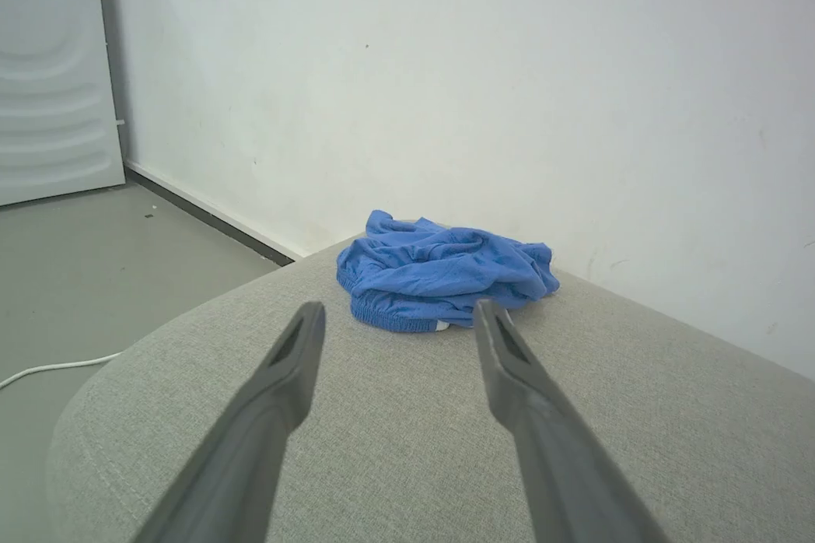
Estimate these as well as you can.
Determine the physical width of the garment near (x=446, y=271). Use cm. approximately 9.6 cm
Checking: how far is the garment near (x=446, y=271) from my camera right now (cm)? approximately 32.6 cm
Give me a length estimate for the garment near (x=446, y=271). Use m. approximately 0.197 m
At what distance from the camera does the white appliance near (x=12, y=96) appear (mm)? approximately 1006 mm
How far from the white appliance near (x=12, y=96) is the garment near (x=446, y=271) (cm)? approximately 140.9 cm
